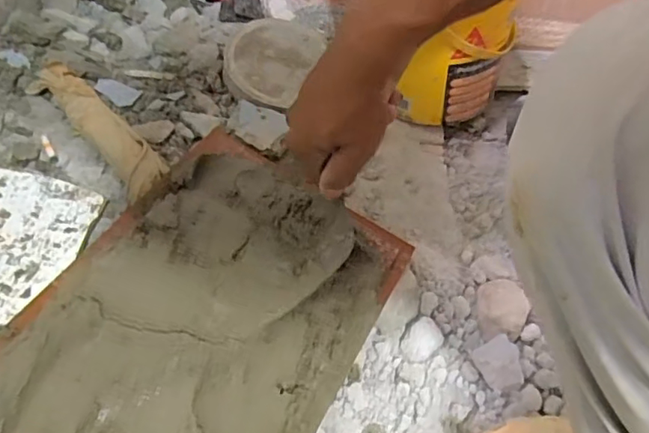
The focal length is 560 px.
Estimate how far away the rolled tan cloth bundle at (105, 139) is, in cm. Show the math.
Edge pixels: (50, 64), (150, 190)
Physical size ~ 17.0 cm
Size in pixels = sqrt((150 - 50)**2 + (190 - 64)**2) = 161 px
Depth = focal length * physical size / size in pixels = 560 * 17.0 / 161 = 59.1 cm
